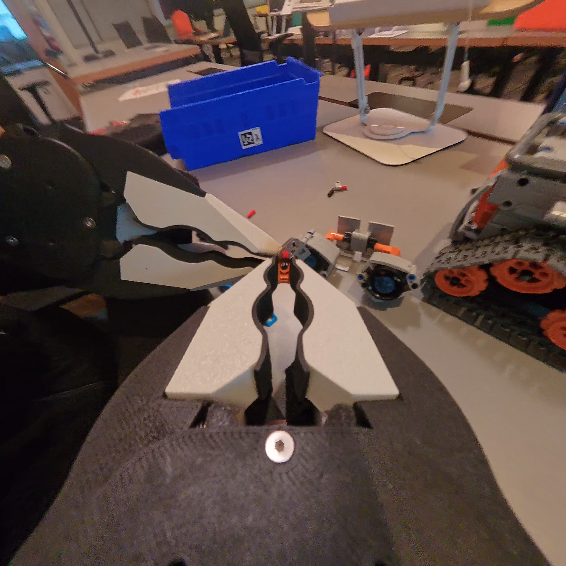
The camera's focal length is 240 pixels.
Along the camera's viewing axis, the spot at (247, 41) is 2172mm out.
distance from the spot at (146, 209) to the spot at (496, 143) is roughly 515mm
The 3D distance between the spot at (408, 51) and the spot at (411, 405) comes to 2320mm.
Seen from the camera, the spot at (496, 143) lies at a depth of 378mm.
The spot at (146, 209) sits 132mm from the camera.
